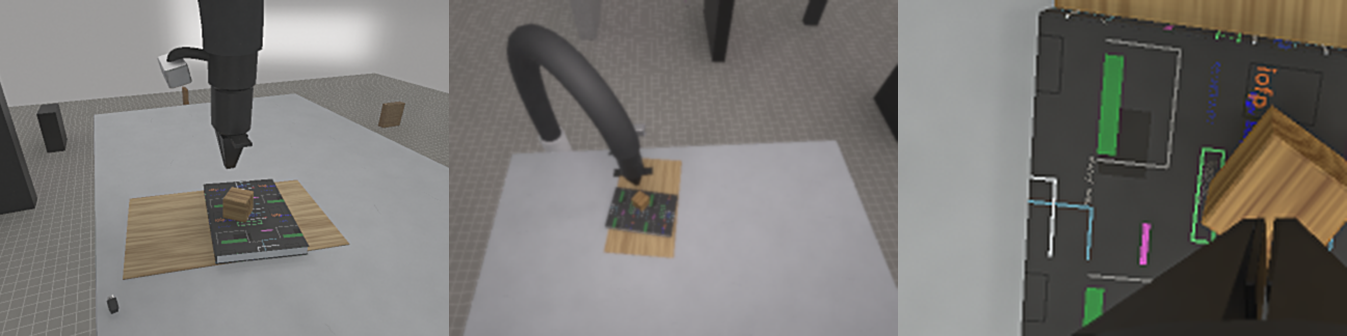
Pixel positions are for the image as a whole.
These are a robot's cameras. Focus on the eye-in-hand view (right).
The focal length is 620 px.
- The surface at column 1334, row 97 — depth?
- 22.7 cm
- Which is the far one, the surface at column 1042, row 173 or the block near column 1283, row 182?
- the surface at column 1042, row 173
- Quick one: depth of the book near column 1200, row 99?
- 23.8 cm
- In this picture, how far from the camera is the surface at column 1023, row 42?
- 26.4 cm
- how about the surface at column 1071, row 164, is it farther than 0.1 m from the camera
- yes
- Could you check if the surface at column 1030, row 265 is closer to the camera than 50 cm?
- yes
